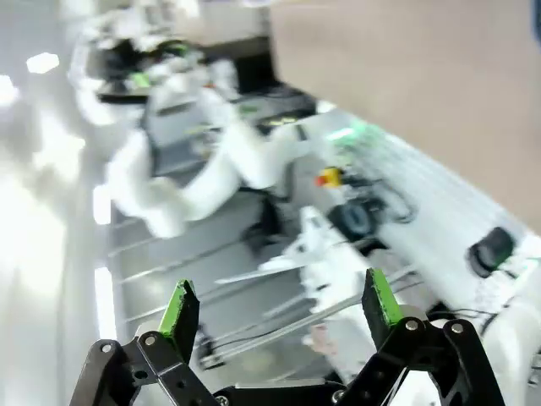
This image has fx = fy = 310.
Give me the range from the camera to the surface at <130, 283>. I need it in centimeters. approximately 341.8 cm
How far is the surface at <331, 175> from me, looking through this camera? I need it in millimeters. approximately 1128 mm
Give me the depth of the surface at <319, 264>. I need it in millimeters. approximately 1296 mm
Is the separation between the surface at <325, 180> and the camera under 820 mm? nope
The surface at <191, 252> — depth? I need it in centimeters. approximately 375.3 cm
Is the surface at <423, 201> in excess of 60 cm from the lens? yep
